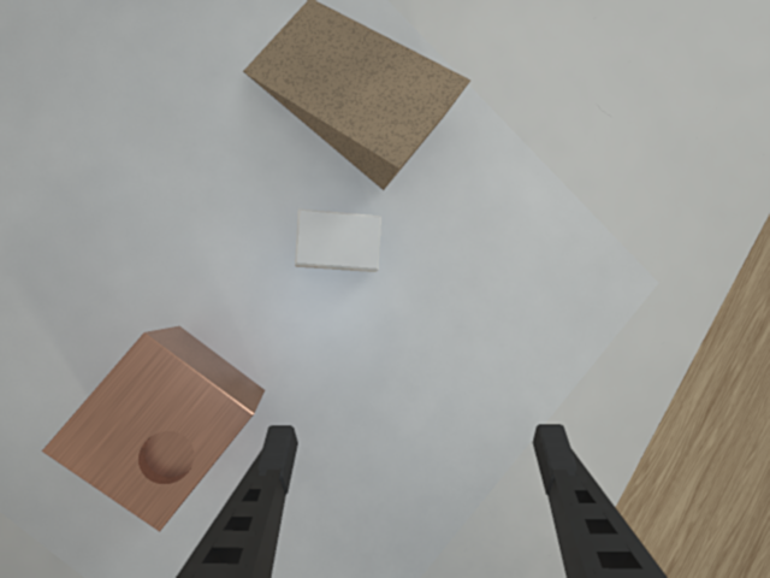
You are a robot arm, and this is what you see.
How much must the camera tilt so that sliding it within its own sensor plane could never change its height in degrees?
10
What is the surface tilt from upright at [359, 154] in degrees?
0
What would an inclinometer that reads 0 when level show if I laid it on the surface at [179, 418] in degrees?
0
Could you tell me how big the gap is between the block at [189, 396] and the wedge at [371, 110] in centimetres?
13
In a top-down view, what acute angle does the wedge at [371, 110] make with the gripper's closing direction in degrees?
40
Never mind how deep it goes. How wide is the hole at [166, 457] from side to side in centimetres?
2
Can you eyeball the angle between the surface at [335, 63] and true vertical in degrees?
66
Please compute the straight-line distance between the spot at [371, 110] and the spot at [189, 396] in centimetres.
16
